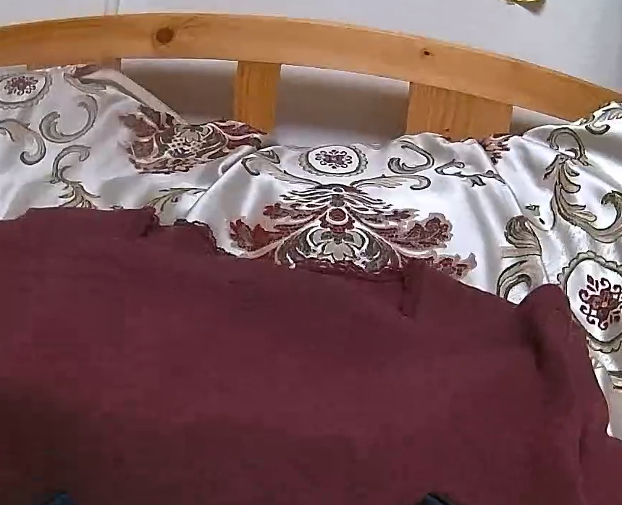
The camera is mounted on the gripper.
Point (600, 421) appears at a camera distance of 193 millimetres.
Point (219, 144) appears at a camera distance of 537 millimetres.
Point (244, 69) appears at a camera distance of 571 millimetres.
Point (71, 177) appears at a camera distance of 459 millimetres.
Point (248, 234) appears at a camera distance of 359 millimetres.
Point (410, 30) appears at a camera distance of 614 millimetres.
